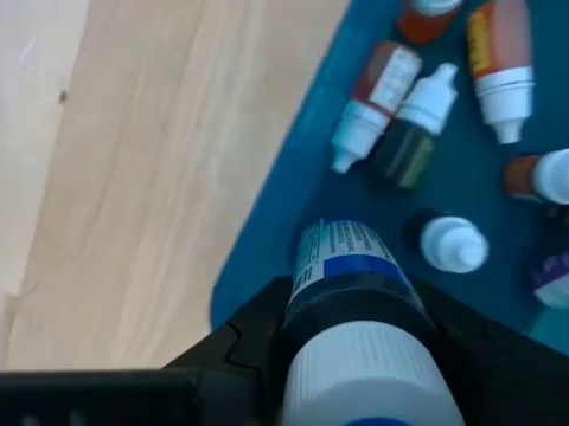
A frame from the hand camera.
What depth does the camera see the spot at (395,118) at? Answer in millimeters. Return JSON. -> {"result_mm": 137}
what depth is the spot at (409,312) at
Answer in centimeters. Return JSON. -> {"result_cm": 6.9}
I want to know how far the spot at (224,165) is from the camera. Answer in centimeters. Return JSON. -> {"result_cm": 16.1}
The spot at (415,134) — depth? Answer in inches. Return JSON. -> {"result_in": 5.2}
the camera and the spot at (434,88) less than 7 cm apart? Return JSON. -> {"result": false}
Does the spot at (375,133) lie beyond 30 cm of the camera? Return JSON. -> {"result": false}
